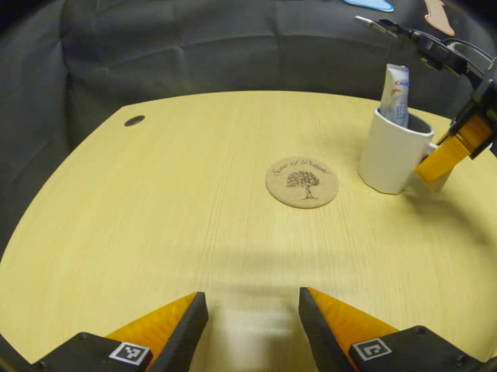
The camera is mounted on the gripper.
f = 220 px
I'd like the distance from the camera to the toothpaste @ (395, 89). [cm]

around 17.6 cm

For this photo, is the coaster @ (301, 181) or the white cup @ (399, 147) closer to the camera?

the white cup

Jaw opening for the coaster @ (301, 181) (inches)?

around 3.9 in

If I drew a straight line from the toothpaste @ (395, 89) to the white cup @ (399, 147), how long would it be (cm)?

around 8.2 cm

